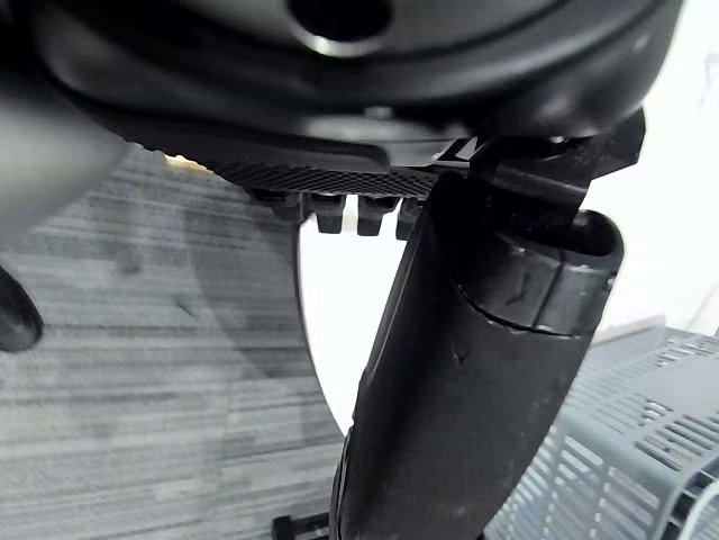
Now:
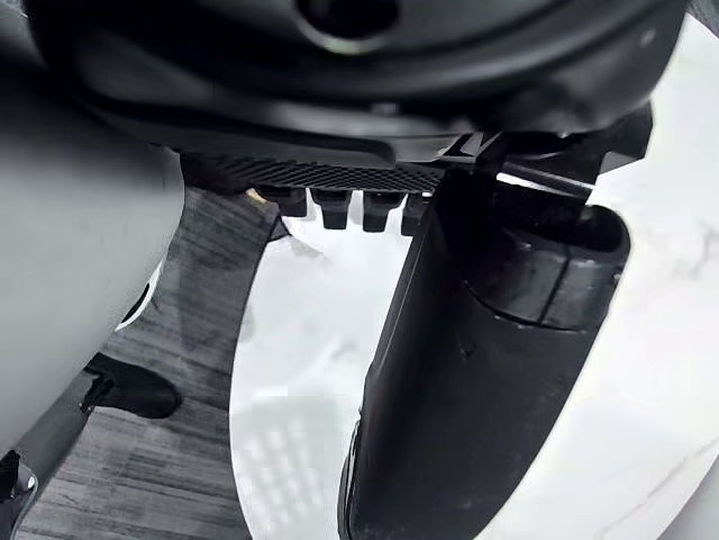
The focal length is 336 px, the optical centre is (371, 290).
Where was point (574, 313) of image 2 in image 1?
on the gripper
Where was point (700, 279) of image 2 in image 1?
out of view
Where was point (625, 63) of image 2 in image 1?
on the gripper
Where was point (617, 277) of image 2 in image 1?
on the gripper
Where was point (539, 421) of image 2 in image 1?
on the gripper
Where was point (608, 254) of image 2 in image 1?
on the gripper
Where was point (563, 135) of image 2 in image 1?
on the gripper
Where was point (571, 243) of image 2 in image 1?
on the gripper
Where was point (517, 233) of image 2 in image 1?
on the gripper
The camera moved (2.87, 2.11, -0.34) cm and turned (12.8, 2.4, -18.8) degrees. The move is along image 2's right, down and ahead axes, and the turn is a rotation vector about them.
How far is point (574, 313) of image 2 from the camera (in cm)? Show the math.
Match in image 1: it moves with the camera, so can't triangulate
Depth by eye ≈ 4.5 cm
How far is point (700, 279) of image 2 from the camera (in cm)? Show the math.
Match in image 1: out of view, so can't triangulate
Depth by eye ≈ 41.5 cm
